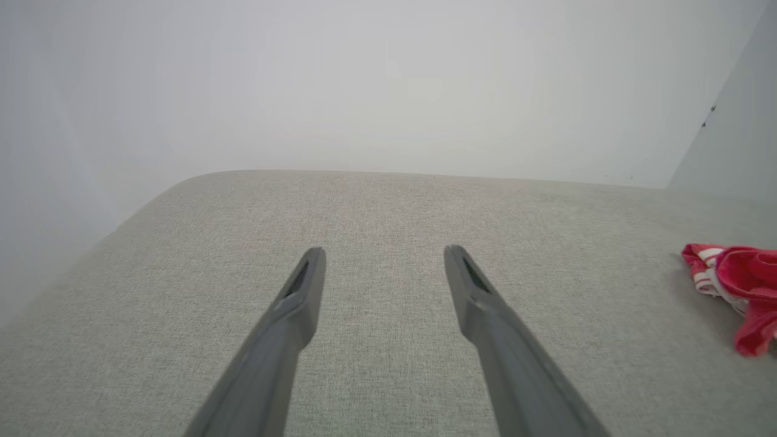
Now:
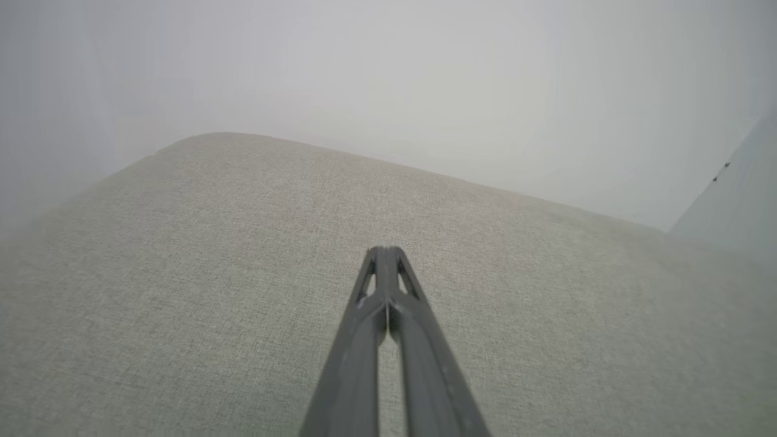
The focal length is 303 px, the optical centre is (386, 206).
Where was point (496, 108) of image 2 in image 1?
[471, 98]
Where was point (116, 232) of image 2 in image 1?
[112, 298]
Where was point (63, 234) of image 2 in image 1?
[62, 310]
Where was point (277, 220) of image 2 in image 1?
[268, 255]
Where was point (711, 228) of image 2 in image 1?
[710, 175]
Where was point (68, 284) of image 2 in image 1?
[73, 360]
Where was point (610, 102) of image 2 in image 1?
[583, 70]
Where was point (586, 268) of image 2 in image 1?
[585, 244]
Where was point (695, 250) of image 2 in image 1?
[696, 202]
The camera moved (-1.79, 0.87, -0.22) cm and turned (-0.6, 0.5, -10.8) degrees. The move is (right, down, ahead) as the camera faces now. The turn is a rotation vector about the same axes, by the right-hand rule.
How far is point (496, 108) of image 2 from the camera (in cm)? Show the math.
In image 1: (471, 98)
Lens distortion: small
Corrected for the turn = (471, 98) rotated by (0.6, -0.5, 10.8) degrees = (487, 112)
Parallax in x = 487 - 496 = -9 px, too small to triangulate
Estimated depth ≈ 59.3 cm
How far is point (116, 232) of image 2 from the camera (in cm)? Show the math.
In image 1: (112, 298)
Lens distortion: too large to triangulate
Estimated depth ≈ 25.9 cm
